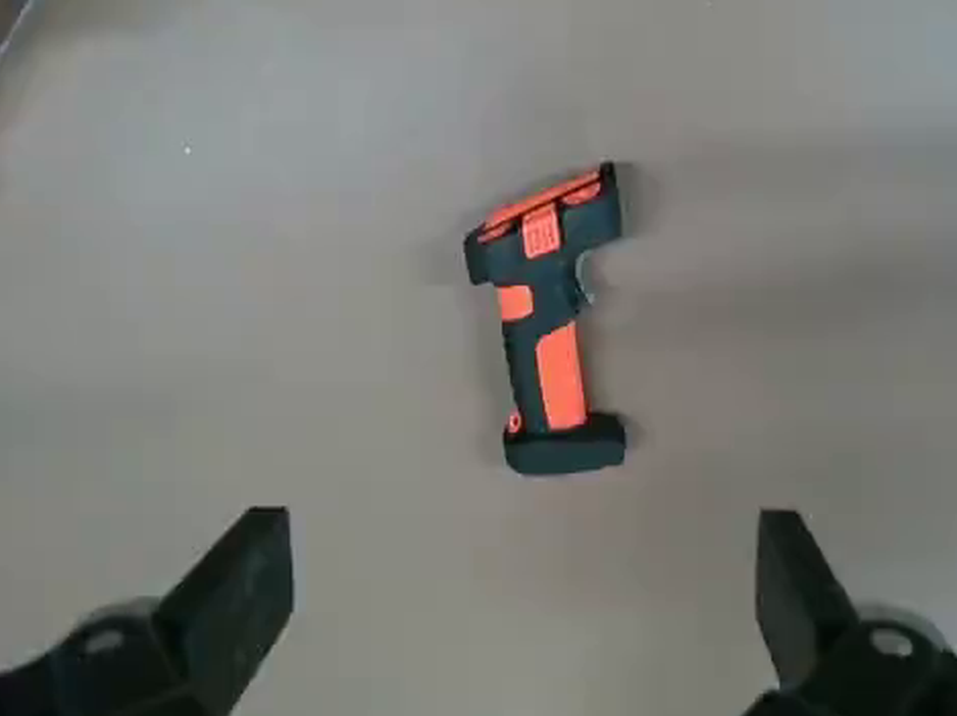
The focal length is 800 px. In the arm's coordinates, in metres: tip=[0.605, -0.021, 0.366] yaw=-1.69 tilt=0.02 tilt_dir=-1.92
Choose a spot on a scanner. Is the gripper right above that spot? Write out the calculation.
Scanner: pixel (545, 319)
Spot straight below the gripper: (556, 275)
Error right in the picture: about -0.007 m
Error up in the picture: about -0.028 m
Picture right, in the arm's axes = (cos(yaw), sin(yaw)) = (cos(-1.69), sin(-1.69)) = (-0.119, -0.993)
Picture up, in the arm's axes = (-sin(yaw), cos(yaw)) = (0.993, -0.119)
Move = error right * picture right + error up * picture up = -0.007 * (-0.119, -0.993) + (-0.028) * (0.993, -0.119) = (-0.027, 0.010) m
New position = tip + move = (0.605, -0.021) + (-0.027, 0.010) = (0.578, -0.011) m
Distance to move = sqrt((-0.027)^2 + 0.010^2) = 0.029 m
Lined up (within 0.02 m)? 0.029 >= 0.02, so no
